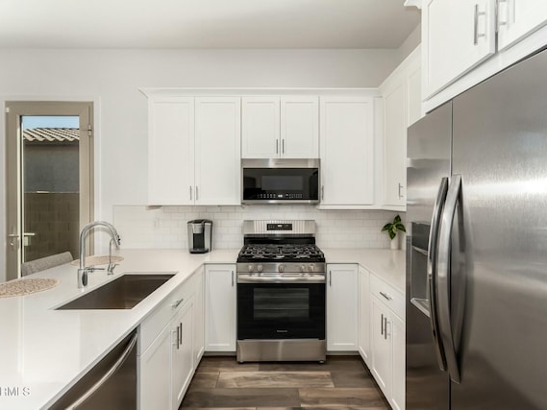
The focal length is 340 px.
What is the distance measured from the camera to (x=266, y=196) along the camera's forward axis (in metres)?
3.12

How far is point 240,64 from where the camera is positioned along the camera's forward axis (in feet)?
11.5

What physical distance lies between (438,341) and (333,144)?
7.42 feet

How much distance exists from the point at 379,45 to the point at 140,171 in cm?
269

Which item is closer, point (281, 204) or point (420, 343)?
point (420, 343)

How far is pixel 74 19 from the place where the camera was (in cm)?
292

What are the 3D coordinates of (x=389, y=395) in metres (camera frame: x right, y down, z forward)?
(0.73, 1.19, 2.17)

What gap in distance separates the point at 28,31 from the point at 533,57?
3.86 m

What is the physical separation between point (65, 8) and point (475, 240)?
130 inches

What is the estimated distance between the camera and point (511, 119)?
904 millimetres

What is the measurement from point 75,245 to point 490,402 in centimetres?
366

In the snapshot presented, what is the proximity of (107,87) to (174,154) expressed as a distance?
1.11 meters

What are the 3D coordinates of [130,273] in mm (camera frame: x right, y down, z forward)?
(-1011, 481, 2422)

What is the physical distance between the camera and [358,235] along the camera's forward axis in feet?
11.6

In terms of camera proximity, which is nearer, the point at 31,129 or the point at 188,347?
the point at 188,347

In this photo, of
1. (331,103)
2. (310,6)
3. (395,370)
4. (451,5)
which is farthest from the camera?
(331,103)

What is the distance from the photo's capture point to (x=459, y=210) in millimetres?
1112

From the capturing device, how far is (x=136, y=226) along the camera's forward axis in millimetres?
3502

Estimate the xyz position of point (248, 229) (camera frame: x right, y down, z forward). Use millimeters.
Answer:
(-252, 251, 3457)

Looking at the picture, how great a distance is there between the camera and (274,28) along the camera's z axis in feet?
10.0

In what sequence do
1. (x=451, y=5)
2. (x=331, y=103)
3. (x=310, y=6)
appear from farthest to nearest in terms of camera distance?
(x=331, y=103), (x=310, y=6), (x=451, y=5)

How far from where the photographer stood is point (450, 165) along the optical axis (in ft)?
3.94

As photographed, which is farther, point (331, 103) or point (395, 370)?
point (331, 103)
